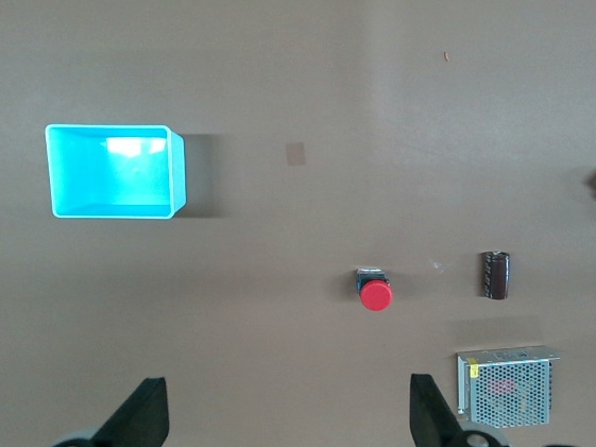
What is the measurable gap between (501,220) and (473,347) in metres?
0.190

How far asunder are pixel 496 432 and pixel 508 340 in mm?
137

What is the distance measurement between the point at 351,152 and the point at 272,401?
1.256 ft

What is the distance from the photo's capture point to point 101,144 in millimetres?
561

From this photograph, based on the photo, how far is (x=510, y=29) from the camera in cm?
51.0

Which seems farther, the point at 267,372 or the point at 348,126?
the point at 267,372

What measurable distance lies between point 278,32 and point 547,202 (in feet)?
1.388

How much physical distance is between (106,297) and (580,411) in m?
0.721

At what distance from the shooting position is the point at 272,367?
23.73 inches

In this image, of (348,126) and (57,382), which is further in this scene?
(57,382)

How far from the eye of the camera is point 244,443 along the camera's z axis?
626mm

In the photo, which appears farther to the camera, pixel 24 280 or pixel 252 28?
pixel 24 280

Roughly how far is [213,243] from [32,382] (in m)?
0.351

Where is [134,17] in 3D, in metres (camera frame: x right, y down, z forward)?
(-0.206, -0.261, 0.531)

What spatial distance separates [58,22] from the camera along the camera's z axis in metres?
0.536

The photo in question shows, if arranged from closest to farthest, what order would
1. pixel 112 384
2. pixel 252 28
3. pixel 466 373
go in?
1. pixel 252 28
2. pixel 466 373
3. pixel 112 384

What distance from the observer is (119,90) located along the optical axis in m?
0.547

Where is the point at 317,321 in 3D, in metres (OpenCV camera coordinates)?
(0.028, 0.140, 0.588)

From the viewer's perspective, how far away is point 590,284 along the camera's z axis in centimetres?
56.0

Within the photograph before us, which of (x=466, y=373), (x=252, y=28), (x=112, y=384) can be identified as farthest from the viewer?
(x=112, y=384)

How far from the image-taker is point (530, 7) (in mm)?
505

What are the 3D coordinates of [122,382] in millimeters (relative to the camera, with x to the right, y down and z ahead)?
(-260, 237, 616)

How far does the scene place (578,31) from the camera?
19.93 inches
